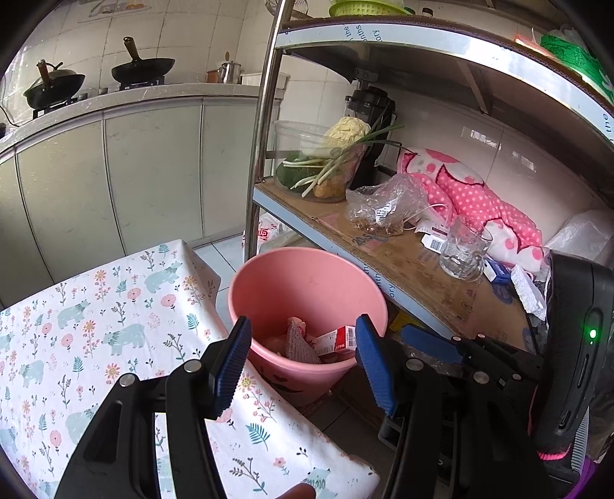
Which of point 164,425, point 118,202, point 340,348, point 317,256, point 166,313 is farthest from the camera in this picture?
point 118,202

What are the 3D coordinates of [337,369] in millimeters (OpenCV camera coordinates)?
(36, 120, 242)

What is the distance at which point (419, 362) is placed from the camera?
7.5cm

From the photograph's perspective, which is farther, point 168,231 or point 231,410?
point 168,231

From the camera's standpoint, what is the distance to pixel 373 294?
14.16 inches

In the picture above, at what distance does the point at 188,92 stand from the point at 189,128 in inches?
5.92

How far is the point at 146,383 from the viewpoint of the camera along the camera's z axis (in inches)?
2.62

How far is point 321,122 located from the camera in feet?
2.685

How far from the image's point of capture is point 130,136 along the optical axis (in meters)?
0.582

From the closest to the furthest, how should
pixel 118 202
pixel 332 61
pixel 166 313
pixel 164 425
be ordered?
pixel 164 425, pixel 166 313, pixel 332 61, pixel 118 202

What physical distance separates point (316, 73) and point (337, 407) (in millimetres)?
1219

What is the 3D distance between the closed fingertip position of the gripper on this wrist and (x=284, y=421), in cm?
12.9

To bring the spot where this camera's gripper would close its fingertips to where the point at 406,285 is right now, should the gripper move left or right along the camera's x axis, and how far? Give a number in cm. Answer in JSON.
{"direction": "right", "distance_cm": 15.8}

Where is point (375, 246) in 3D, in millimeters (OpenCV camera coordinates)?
(122, -25, 397)

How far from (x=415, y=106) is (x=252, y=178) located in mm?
524

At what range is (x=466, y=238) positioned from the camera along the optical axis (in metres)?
0.322

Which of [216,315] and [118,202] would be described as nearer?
[216,315]

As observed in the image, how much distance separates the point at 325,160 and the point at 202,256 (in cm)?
84.2

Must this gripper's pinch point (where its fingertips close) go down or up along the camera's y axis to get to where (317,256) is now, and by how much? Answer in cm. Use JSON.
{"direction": "up", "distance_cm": 4.3}

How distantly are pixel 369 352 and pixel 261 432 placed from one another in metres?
0.161

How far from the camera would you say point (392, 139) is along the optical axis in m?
0.638

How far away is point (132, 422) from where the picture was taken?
0.044 metres

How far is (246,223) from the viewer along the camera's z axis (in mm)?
641

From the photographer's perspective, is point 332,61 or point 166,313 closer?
point 166,313

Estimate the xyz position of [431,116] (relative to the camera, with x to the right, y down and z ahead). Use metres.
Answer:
(0.363, -0.417, 0.517)

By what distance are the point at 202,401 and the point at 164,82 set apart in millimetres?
1503

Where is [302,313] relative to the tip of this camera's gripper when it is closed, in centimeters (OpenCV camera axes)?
(-0.5, 7.1, 34.3)
